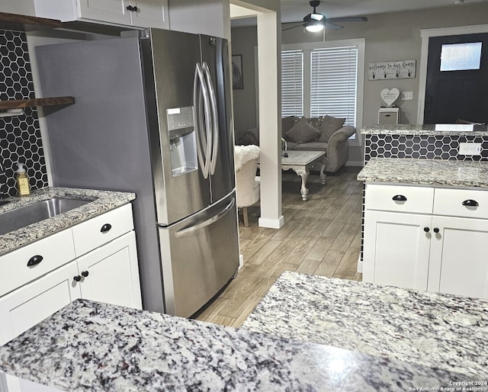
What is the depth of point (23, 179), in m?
2.451
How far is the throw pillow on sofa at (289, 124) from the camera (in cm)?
772.7
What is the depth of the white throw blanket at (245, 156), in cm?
417.2
